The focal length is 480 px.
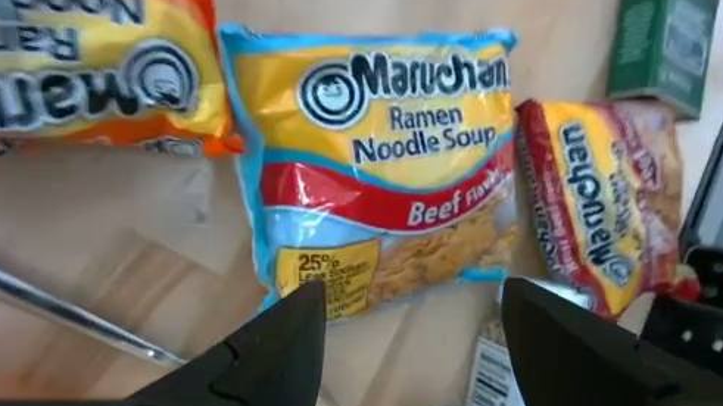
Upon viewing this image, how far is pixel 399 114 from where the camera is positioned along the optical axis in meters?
0.167

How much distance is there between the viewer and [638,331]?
1.063ft

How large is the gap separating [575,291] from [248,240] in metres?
0.157

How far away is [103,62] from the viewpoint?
0.415 ft

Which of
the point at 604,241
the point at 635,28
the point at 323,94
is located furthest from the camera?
the point at 635,28

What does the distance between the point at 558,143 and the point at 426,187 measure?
0.099m

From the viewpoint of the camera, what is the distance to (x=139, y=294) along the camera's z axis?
175 millimetres

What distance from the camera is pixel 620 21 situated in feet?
0.948

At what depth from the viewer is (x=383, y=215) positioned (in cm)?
16.7

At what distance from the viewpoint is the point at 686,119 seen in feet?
0.951

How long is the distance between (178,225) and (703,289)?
324 mm

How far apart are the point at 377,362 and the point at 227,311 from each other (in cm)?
7.7

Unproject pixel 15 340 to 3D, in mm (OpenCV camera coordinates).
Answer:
(-114, 46, 158)

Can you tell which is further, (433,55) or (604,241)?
(604,241)

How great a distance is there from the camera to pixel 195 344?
0.185m

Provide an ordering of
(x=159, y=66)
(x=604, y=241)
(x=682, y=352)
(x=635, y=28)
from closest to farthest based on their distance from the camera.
(x=159, y=66)
(x=604, y=241)
(x=635, y=28)
(x=682, y=352)

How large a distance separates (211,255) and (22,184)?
65 millimetres

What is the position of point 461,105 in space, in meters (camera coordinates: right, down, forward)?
(0.039, -0.038, 0.185)

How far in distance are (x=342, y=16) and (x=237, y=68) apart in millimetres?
79

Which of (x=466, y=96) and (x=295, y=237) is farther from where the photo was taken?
(x=466, y=96)

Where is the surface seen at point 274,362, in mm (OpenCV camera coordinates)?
(-12, 23, 68)

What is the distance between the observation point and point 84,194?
16.5 cm

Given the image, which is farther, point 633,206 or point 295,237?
point 633,206
